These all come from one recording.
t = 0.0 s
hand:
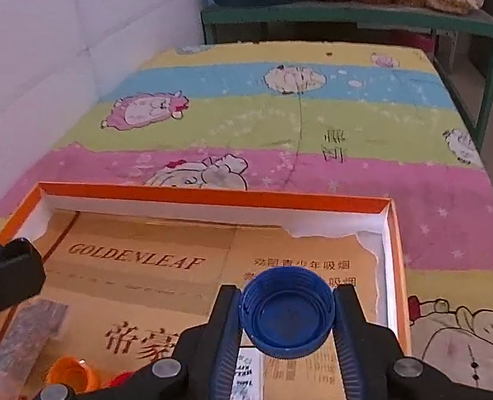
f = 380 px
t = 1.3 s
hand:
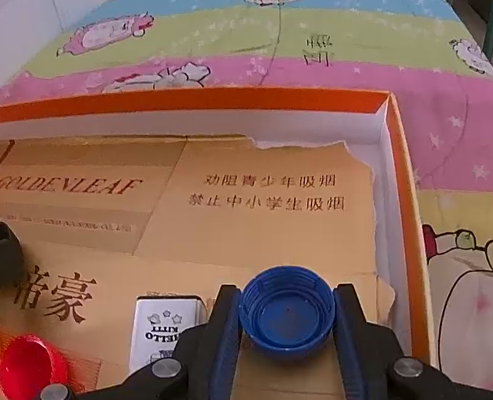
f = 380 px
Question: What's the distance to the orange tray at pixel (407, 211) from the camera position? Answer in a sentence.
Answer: In this image, the depth of the orange tray at pixel (407, 211) is roughly 13.1 cm.

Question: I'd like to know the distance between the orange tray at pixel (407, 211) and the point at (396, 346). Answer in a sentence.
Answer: The actual distance between the orange tray at pixel (407, 211) and the point at (396, 346) is close to 6.3 cm.

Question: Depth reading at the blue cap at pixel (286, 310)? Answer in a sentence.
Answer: From where the picture was taken, the blue cap at pixel (286, 310) is about 12.2 cm away.

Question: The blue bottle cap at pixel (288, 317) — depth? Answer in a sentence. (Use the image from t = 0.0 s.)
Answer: The z-distance from the camera to the blue bottle cap at pixel (288, 317) is 11.7 cm.

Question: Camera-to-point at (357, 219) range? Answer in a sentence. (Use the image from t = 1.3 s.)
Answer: The camera sees the point at (357, 219) at a depth of 16.2 cm.

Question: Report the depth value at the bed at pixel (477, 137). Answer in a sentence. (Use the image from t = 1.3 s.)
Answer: Relative to the camera, the bed at pixel (477, 137) sits at a depth of 19.7 cm.

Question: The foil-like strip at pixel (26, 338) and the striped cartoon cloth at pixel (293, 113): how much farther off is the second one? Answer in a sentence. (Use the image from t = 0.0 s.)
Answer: The additional distance from the camera to the striped cartoon cloth at pixel (293, 113), beyond the foil-like strip at pixel (26, 338), is 22.7 cm.

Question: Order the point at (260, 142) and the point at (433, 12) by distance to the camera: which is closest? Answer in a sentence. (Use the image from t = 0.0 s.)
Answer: Looking at the point at (260, 142) and the point at (433, 12), what sits nearer the lens is the point at (260, 142).

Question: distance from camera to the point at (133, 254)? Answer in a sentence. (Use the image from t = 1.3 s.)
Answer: The z-distance from the camera to the point at (133, 254) is 16.3 cm.

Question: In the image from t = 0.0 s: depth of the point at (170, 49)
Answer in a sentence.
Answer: The distance between the lens and the point at (170, 49) is 77.7 cm.

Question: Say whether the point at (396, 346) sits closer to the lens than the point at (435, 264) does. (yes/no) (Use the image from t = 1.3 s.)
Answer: Yes

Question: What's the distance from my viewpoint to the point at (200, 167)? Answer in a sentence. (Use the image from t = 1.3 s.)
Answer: In camera coordinates, the point at (200, 167) has a depth of 20.0 cm.

